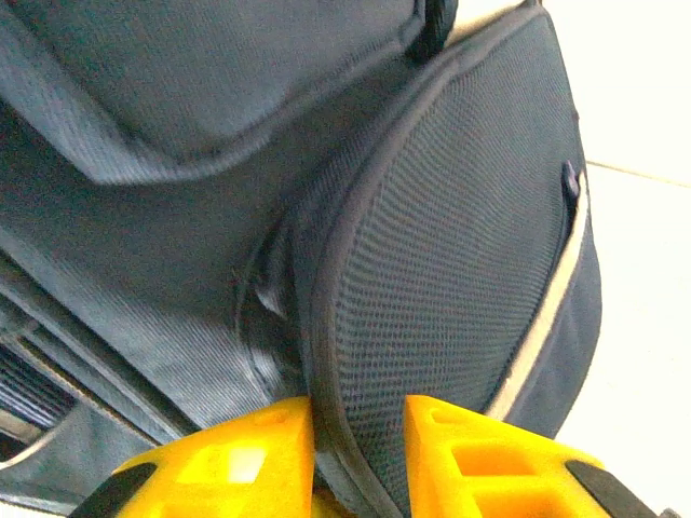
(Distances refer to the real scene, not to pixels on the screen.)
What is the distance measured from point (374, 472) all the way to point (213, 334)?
0.050 meters

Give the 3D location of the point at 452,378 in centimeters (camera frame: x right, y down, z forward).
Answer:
(3.0, 3.5, 12.6)

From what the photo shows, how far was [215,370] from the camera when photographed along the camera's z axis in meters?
0.106

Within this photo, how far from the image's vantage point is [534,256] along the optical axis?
170mm

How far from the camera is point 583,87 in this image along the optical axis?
1.800ft

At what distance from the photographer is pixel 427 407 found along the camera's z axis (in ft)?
0.267

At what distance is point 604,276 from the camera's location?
61.8 centimetres

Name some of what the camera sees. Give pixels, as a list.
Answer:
- mesh pocket [454, 248]

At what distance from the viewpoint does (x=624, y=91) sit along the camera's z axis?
1.715 feet

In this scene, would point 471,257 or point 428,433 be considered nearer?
point 428,433

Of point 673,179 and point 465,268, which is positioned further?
point 673,179

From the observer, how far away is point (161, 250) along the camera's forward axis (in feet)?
0.329

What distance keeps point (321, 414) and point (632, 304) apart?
646 millimetres

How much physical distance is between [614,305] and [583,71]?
322 millimetres

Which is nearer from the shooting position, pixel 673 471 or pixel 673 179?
pixel 673 471

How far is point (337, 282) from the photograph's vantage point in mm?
93

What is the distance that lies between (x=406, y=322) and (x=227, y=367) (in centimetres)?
4.7

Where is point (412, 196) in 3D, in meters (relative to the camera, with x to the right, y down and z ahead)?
(0.017, -0.017, 0.114)
